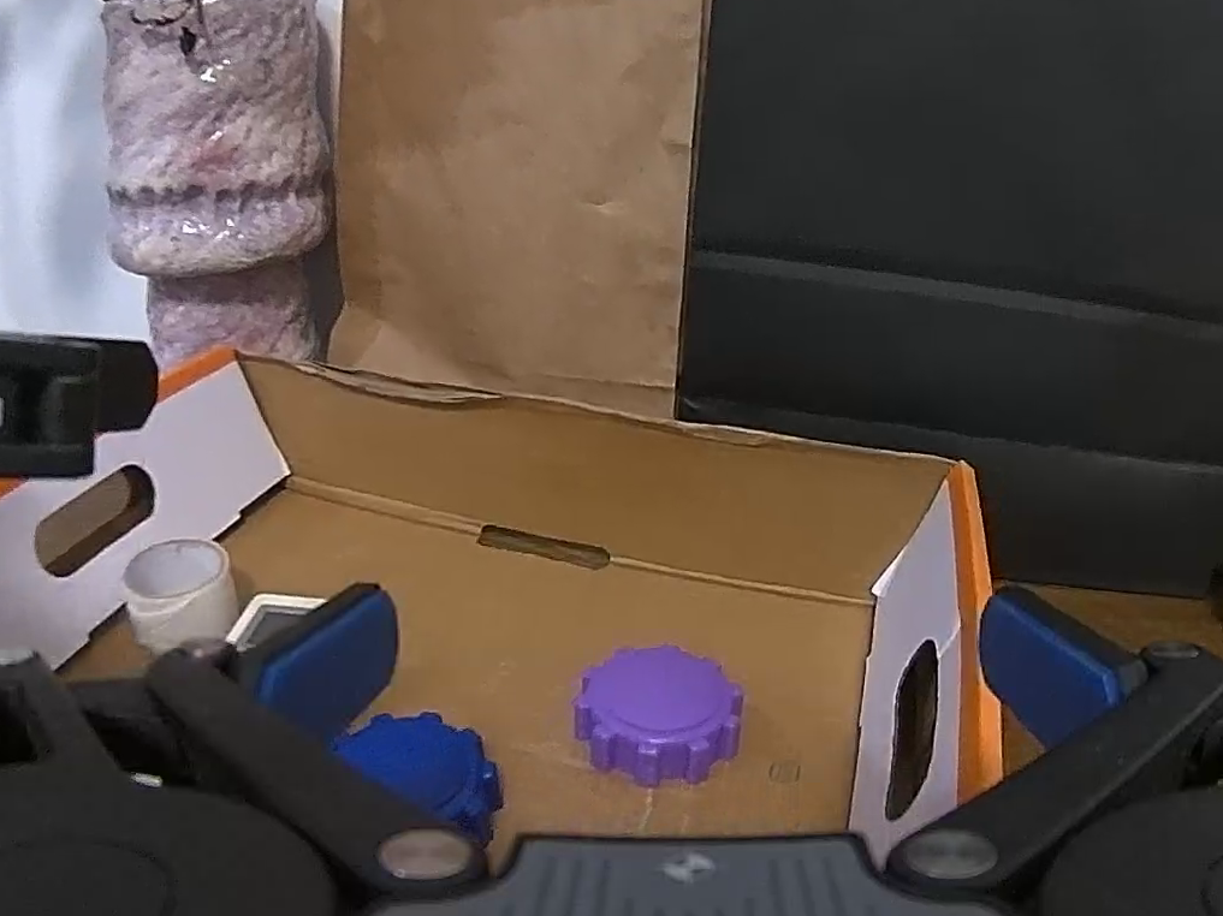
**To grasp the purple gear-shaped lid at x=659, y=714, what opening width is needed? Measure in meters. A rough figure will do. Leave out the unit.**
0.05

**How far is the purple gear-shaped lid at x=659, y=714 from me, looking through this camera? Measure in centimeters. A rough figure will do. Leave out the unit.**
26

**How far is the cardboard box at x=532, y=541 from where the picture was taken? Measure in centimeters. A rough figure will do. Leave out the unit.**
38

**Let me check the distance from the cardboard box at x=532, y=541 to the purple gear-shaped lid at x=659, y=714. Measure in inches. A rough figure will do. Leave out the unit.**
5

